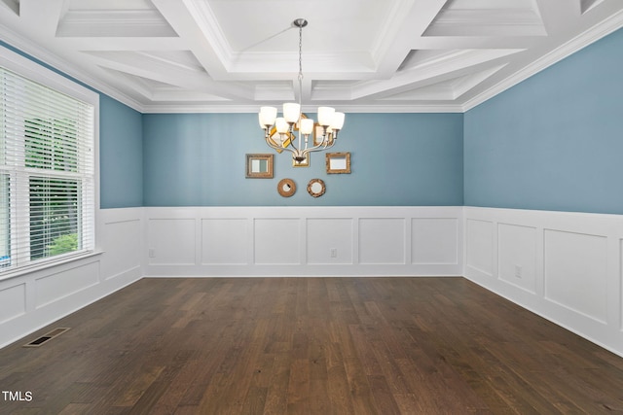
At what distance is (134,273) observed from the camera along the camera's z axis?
16.0ft

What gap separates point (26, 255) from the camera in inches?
120

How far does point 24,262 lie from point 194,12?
2.55m

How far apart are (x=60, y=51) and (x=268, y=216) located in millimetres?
2980

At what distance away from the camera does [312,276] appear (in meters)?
5.13

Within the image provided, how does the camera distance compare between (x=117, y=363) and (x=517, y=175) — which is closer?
(x=117, y=363)

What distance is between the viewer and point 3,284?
9.03ft

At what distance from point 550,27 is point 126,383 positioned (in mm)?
4031

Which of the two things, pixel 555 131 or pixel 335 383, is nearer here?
pixel 335 383

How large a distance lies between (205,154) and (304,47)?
234 cm

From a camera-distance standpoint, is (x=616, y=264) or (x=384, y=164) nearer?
(x=616, y=264)

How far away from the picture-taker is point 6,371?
92.9 inches

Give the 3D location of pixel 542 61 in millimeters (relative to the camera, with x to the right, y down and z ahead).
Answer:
(2235, -1412, 3393)

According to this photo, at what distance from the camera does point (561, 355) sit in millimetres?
2600

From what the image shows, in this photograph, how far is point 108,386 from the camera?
2186 millimetres

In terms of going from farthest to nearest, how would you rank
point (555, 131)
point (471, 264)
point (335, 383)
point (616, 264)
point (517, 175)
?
point (471, 264) > point (517, 175) > point (555, 131) > point (616, 264) > point (335, 383)

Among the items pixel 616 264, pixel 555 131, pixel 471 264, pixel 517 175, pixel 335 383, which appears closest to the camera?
pixel 335 383

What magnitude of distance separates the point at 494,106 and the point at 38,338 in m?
5.29

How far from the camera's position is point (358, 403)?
200cm

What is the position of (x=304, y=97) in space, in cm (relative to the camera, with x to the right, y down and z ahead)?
(-10, -147, 468)

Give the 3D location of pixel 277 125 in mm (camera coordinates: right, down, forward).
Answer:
(-285, -695, 2982)

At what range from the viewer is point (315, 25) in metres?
3.12

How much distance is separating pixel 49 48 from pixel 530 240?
4957 millimetres
